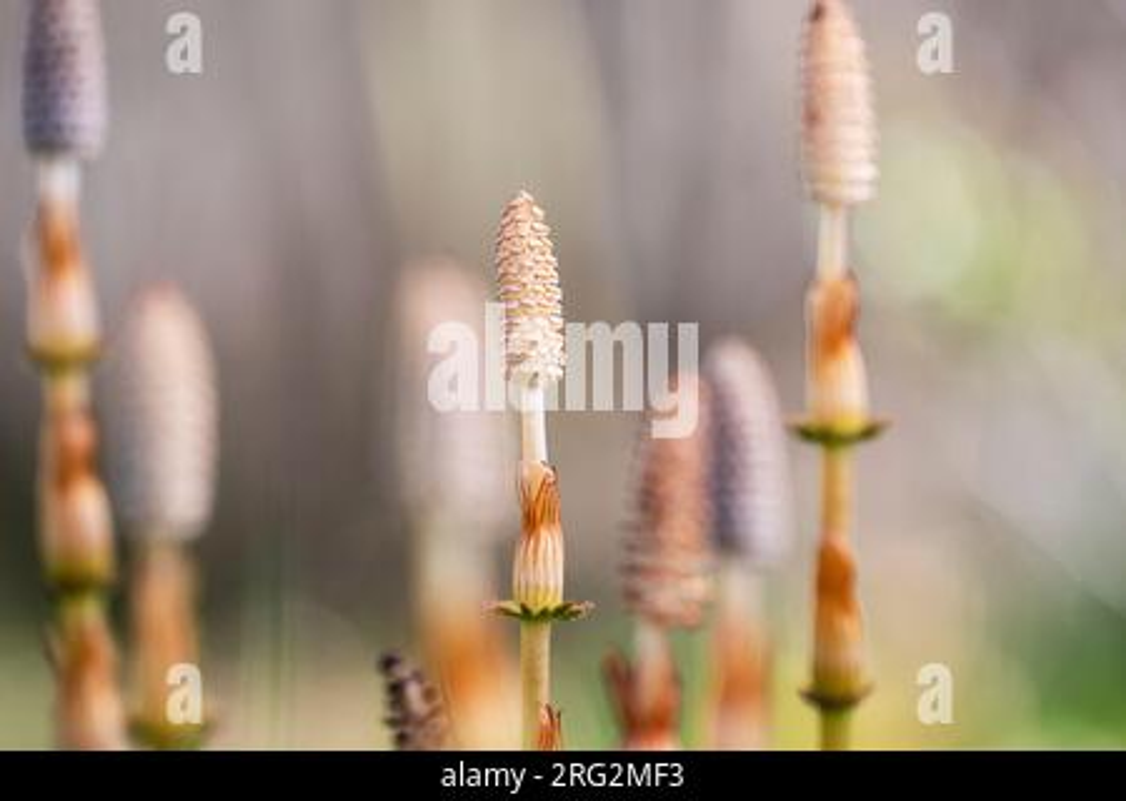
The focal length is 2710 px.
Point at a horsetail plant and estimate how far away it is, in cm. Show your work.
Location: (534, 469)
Edges: (524, 193), (539, 739)
Size in the image = √((539 − 524)² + (739 − 193)²) = 546 px
Actual size ≈ 7.0 cm
Depth = focal length × actual size / size in the image = 2710 × 7.0 / 546 = 34.7 cm
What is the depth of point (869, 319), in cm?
37.2
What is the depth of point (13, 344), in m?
0.370
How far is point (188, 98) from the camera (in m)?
0.369
